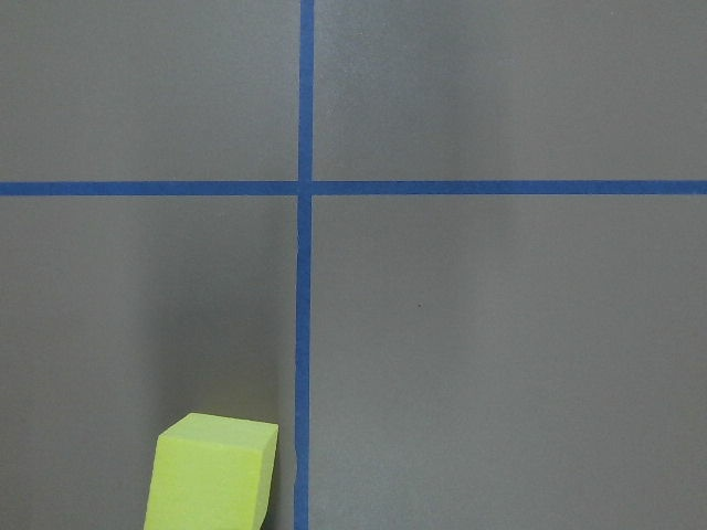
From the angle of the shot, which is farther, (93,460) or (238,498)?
(93,460)

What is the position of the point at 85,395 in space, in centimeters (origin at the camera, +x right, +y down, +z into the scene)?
(-18.7, 9.3, 35.6)

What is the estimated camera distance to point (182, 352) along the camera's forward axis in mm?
357

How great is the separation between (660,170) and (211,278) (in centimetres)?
32.6

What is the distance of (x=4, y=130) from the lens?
1.204 feet

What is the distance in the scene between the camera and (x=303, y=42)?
367 mm

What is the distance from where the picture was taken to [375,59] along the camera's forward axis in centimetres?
36.6

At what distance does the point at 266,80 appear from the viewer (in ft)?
1.203

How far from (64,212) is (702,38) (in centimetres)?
47.4

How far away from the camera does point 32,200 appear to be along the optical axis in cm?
36.4

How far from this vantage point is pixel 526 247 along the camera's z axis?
0.358 m

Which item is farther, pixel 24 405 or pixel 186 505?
pixel 24 405

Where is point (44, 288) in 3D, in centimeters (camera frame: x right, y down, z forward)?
(-21.9, 1.8, 36.0)

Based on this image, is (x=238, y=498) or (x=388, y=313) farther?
(x=388, y=313)

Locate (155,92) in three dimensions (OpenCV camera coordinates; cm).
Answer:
(-14.3, -12.3, 36.7)

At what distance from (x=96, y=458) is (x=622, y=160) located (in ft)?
1.391

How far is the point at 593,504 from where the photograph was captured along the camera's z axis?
1.140 ft

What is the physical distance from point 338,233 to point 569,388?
0.632 ft

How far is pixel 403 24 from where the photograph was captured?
0.367 metres

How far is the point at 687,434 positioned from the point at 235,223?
0.346m
